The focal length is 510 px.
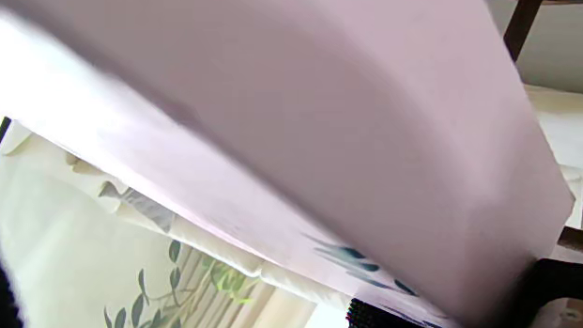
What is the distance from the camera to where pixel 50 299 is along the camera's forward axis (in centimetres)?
90.9

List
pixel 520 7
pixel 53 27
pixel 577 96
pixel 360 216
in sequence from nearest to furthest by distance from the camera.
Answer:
pixel 53 27
pixel 360 216
pixel 520 7
pixel 577 96

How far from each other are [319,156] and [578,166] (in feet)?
1.464

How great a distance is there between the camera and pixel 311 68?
0.065 m

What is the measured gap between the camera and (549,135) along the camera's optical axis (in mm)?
462

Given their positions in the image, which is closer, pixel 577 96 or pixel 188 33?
pixel 188 33

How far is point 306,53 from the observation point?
6.5 cm

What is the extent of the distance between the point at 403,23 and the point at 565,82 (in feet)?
1.601

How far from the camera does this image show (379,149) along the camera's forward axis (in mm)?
73

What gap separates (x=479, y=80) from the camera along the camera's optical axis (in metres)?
0.082

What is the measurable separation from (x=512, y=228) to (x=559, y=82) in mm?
463

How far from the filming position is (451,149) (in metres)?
0.081

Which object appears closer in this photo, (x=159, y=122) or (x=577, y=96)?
(x=159, y=122)

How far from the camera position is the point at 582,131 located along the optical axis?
1.455 ft

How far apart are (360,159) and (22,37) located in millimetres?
39

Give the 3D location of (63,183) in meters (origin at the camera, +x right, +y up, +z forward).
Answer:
(-0.386, -0.040, 0.987)

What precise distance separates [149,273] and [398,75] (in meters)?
0.774

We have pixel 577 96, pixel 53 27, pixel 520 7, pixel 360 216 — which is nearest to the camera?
pixel 53 27

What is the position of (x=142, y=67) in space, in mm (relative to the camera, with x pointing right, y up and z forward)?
(-14, 9, 57)

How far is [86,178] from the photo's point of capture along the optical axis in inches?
38.40

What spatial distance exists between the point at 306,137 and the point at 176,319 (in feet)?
2.356

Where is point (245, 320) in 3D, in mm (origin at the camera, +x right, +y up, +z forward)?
(-57, -197, 651)
